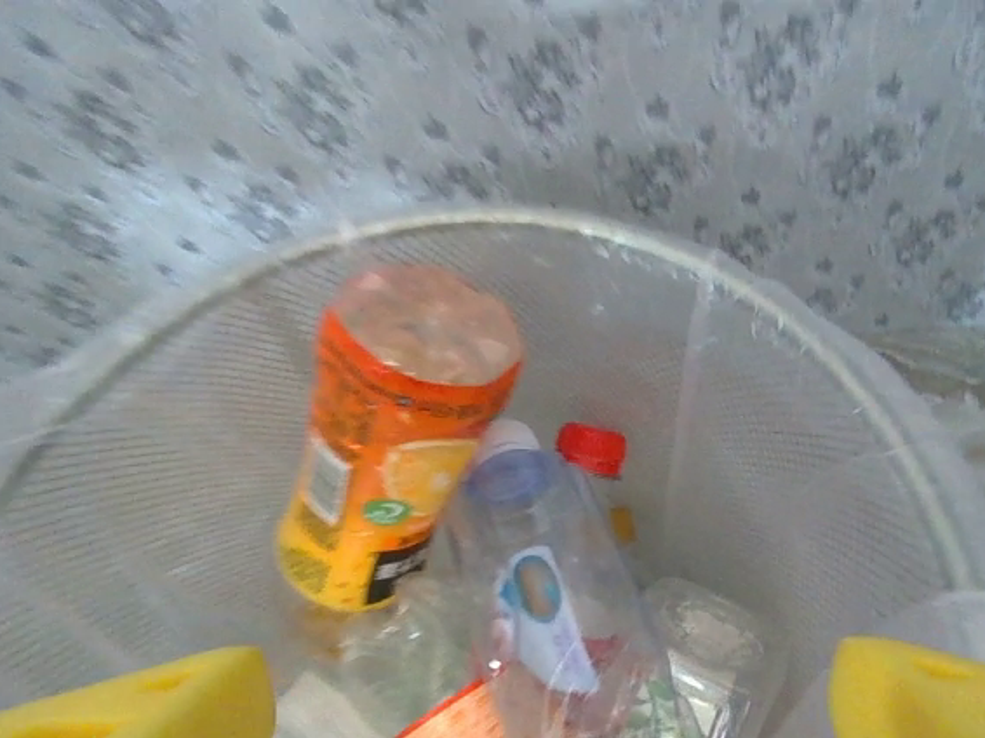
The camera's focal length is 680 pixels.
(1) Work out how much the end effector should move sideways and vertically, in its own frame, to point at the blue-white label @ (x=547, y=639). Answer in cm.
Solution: Shift 0.1 centimeters to the right and 9.6 centimeters down.
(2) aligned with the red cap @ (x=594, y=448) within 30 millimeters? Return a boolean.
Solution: false
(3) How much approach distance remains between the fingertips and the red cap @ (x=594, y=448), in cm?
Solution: Estimated 18.1 centimeters.
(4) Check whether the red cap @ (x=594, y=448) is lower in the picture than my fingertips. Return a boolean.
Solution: False.
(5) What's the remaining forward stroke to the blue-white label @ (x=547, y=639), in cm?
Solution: Roughly 10.9 centimeters ahead of the tips.
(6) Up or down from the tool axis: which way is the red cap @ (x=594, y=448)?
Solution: In the end effector's frame, the vertical direction toward the red cap @ (x=594, y=448) is down.
